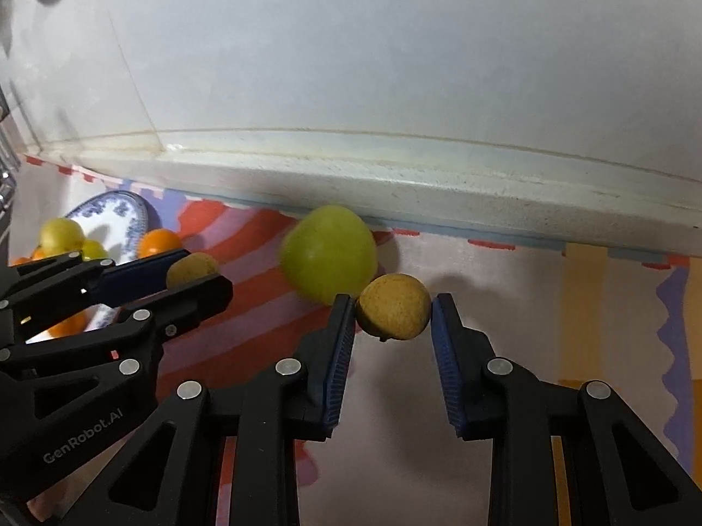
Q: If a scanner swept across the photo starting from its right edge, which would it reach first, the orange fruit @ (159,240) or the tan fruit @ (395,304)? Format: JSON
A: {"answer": "the tan fruit"}
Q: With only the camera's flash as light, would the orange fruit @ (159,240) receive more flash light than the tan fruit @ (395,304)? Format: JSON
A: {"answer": "no"}
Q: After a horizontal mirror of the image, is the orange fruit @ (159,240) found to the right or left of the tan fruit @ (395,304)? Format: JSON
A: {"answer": "right"}
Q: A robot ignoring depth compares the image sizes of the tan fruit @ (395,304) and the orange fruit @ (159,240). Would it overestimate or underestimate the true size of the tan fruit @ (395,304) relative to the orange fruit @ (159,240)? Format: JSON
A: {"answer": "overestimate"}
